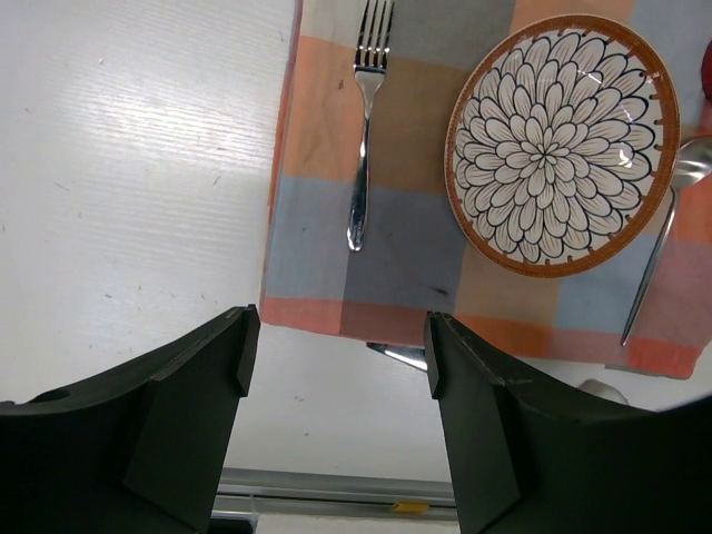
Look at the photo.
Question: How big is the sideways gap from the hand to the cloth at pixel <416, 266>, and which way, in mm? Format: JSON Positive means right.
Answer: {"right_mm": 58}

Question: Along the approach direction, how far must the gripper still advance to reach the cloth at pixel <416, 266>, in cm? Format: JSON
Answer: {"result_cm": 16.9}

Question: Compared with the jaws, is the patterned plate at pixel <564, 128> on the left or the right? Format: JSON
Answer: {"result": "right"}

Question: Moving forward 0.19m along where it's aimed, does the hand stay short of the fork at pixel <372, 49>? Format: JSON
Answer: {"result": true}

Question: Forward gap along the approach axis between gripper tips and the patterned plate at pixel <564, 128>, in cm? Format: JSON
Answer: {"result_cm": 25.1}

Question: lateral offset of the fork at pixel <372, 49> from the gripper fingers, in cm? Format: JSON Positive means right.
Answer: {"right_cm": 1.6}

